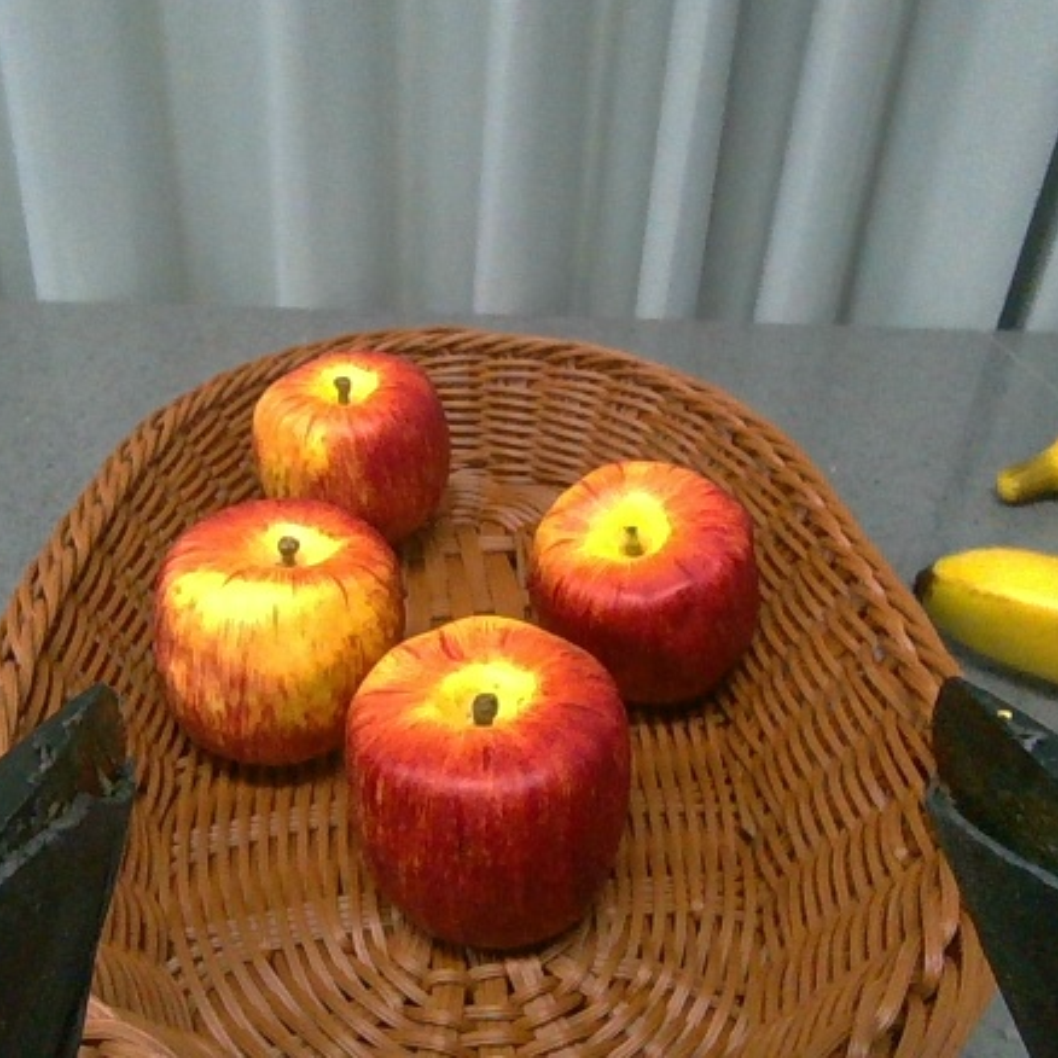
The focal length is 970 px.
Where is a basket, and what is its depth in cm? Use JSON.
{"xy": [776, 919], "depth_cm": 22.9}
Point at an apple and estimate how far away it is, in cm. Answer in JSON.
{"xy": [486, 733], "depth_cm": 20.5}
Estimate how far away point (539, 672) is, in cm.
22.0
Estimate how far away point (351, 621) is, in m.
0.251
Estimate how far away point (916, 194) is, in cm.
61.6
